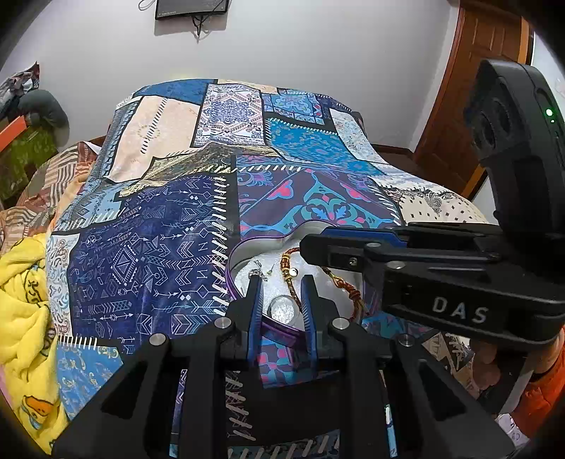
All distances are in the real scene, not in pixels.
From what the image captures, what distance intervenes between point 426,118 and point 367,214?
216.8 centimetres

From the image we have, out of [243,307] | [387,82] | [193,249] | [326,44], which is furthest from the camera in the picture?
[387,82]

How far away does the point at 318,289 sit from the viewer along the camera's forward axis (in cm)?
14.6

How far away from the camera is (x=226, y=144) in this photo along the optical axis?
38.6 cm

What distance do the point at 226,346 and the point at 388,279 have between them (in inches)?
2.47

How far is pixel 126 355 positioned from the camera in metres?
0.116

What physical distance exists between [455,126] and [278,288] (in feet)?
7.031

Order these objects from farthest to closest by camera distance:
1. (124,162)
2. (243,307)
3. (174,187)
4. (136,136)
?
1. (136,136)
2. (124,162)
3. (174,187)
4. (243,307)

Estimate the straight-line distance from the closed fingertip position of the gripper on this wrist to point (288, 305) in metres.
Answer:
0.018

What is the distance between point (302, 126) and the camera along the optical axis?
1.842 feet

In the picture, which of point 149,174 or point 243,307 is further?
point 149,174

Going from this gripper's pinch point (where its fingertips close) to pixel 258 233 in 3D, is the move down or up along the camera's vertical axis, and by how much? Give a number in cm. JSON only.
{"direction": "up", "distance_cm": 3.0}

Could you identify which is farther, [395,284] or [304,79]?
[304,79]

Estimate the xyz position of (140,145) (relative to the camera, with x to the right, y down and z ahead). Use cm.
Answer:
(-29.2, -16.8, 35.1)

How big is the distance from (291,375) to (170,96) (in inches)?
25.13

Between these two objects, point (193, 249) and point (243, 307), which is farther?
point (193, 249)

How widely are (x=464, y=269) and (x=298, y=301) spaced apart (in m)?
0.105

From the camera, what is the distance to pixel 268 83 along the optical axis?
45.91 inches

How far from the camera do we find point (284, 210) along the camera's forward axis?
0.216m

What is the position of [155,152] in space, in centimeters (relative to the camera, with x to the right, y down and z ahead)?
(-25.7, -15.1, 36.5)

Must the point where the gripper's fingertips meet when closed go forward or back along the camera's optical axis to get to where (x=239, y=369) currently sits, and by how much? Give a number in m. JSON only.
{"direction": "back", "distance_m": 0.063}

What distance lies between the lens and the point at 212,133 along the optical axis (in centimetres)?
45.1

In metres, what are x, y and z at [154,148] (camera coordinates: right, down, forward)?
(-0.264, -0.162, 0.366)

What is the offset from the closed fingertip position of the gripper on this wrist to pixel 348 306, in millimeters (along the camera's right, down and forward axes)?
(43, 17, 2)

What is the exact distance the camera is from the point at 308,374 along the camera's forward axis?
0.122m

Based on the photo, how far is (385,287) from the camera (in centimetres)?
6.7

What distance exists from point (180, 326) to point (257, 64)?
1.404m
